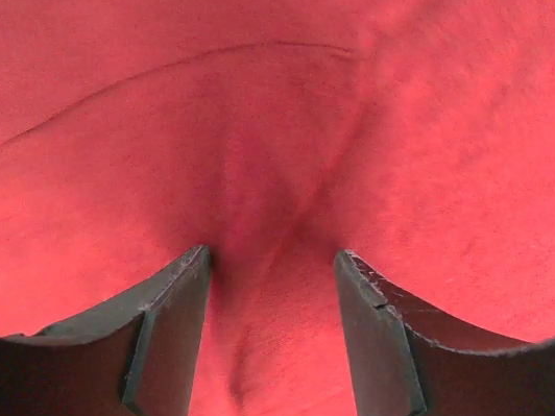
Input: What's the z-distance of the surface at (212, 91) from the camera?
1: 13 centimeters 2: 4 centimeters 3: 7 centimeters
Output: 1
Input: What's the z-distance of the surface at (345, 396) from the camera?
1: 61 centimeters 2: 18 centimeters 3: 33 centimeters
Output: 2
Input: What's the z-distance of the surface at (391, 393) from the camera?
1: 8 centimeters 2: 4 centimeters 3: 2 centimeters 4: 1 centimeter
Output: 1
Input: What's the z-distance of the surface at (251, 71) from the camera?
1: 12 centimeters 2: 58 centimeters 3: 6 centimeters 4: 27 centimeters
Output: 1
